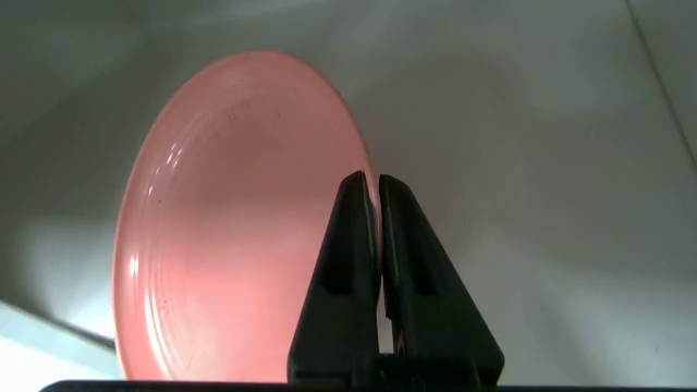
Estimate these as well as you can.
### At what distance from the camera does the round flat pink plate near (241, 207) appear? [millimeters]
roughly 184 mm

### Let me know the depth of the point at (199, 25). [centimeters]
roughly 61.1 cm

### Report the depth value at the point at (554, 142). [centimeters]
roughly 24.1 cm

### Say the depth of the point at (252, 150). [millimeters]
roughly 178 mm

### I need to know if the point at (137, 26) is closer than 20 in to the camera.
no

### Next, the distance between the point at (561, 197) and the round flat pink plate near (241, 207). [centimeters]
roughly 18.5 cm

